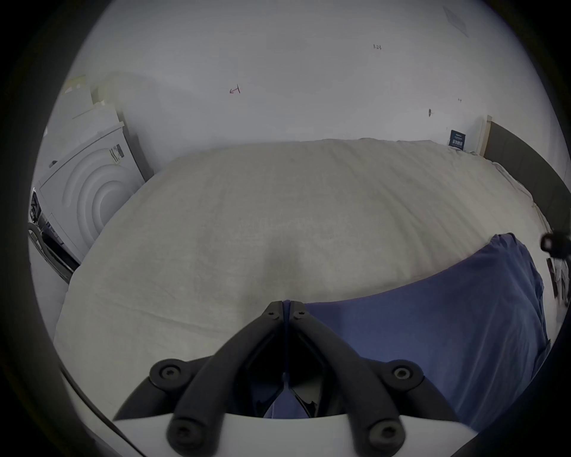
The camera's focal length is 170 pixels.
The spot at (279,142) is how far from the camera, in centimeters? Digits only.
66.3
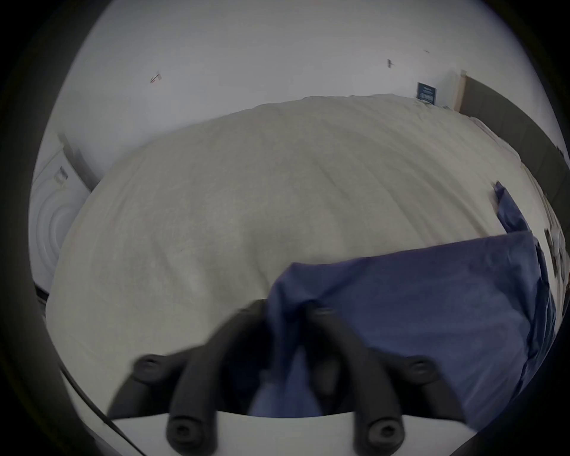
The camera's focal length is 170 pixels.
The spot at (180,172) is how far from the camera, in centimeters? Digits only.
23.5
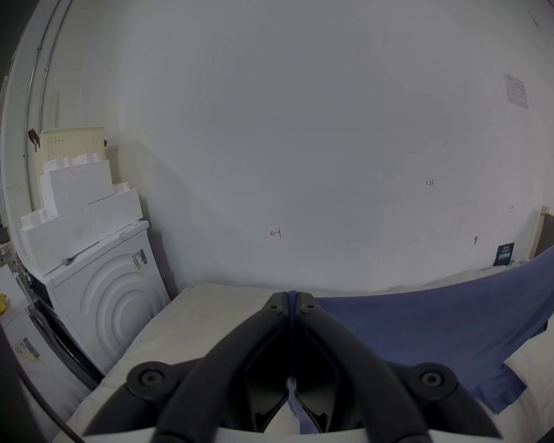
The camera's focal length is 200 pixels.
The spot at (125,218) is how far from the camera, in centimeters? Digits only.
76.0
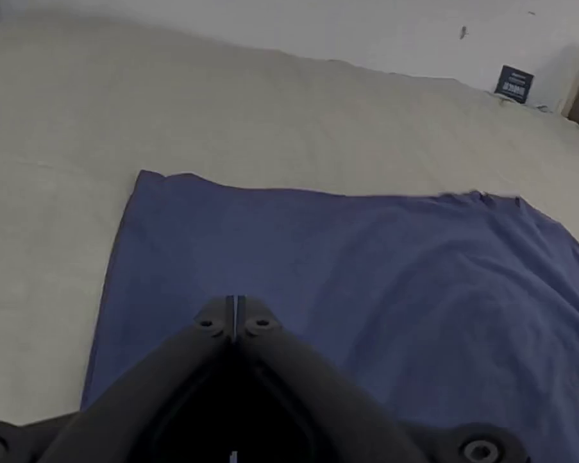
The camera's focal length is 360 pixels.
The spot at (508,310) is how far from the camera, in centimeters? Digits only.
36.4
